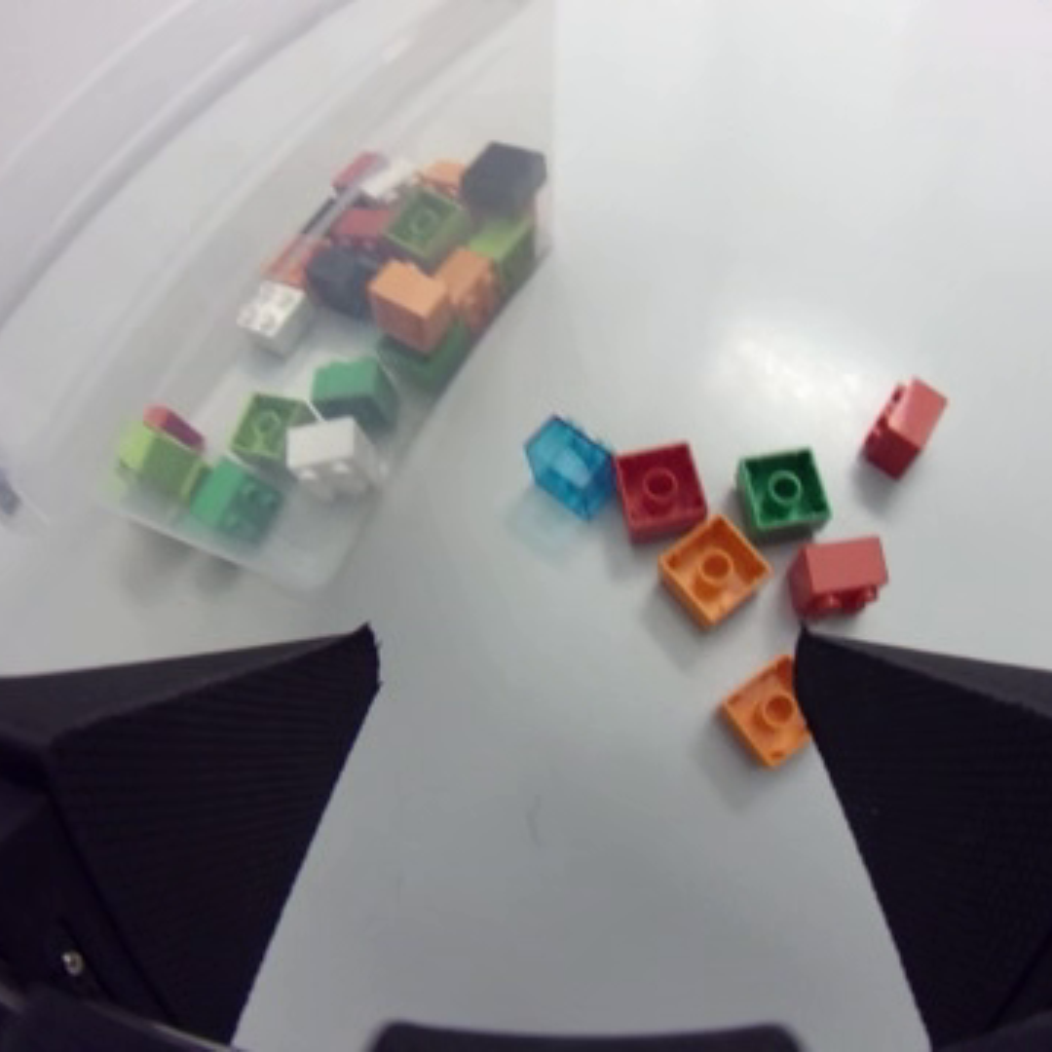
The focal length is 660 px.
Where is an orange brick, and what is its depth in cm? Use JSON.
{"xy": [764, 714], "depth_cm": 22.2}
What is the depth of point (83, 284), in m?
0.230
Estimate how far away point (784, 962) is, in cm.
19.7
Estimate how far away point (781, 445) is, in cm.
28.8
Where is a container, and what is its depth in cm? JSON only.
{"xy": [89, 319], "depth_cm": 23.9}
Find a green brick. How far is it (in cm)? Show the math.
Position in the image: (775, 477)
Endpoints: (743, 502), (821, 486)
Apparent span = √((821 - 743)² + (502 - 486)²) = 80 px
True span ≈ 3.4 cm
Distance = focal length · true span / apparent span = 660 · 3.4 / 80 = 28.1 cm
